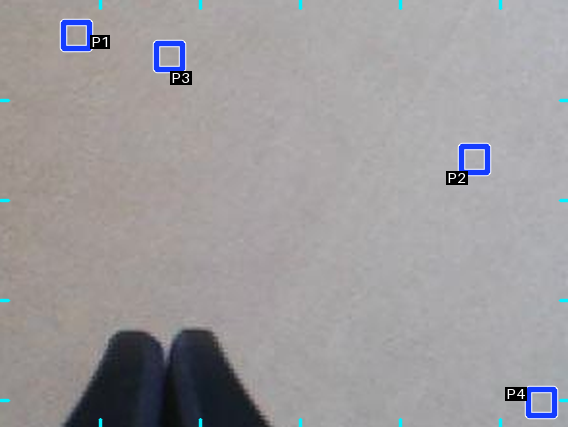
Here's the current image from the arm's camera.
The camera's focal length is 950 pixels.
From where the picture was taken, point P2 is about 13 inches away.
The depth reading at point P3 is 13 inches.
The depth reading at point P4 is 11 inches.
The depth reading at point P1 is 13 inches.
